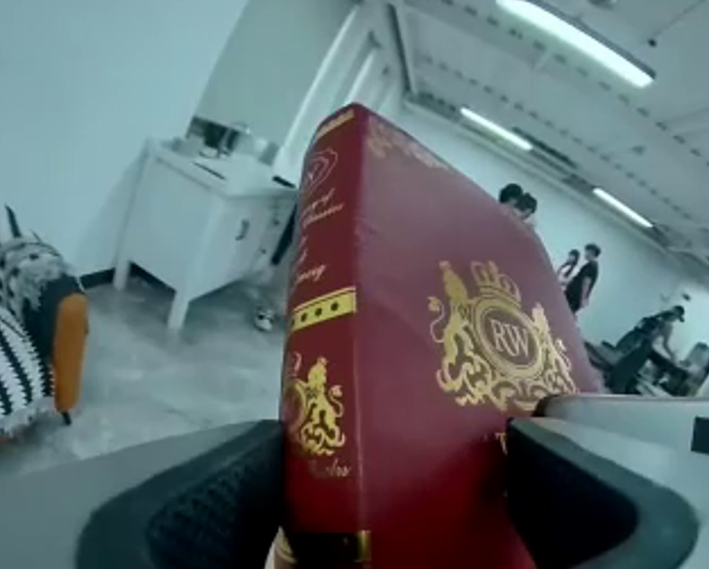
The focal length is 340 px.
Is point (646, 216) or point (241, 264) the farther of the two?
point (646, 216)

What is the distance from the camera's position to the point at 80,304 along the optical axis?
2.487 ft

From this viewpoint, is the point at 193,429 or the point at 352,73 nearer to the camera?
the point at 193,429

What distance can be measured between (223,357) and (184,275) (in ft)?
1.445

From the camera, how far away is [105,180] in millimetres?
1340

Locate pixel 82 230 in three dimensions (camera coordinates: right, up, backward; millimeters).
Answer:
(-1241, 224, -1355)

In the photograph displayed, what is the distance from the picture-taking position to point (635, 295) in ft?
14.404

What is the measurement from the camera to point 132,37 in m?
1.039

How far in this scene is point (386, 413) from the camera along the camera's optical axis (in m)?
0.078

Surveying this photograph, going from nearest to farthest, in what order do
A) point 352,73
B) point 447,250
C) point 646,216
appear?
point 447,250, point 352,73, point 646,216

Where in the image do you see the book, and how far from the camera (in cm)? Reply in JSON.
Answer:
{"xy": [402, 454], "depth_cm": 7.6}

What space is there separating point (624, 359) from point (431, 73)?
15.961 feet

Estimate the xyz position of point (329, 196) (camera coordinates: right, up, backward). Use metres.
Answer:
(-0.008, 0.027, -0.103)

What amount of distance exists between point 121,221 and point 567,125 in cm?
469.2

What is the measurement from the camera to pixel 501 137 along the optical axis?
4.362 meters

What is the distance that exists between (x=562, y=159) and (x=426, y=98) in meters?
2.176

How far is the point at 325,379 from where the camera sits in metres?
0.081

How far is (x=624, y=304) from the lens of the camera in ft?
14.678
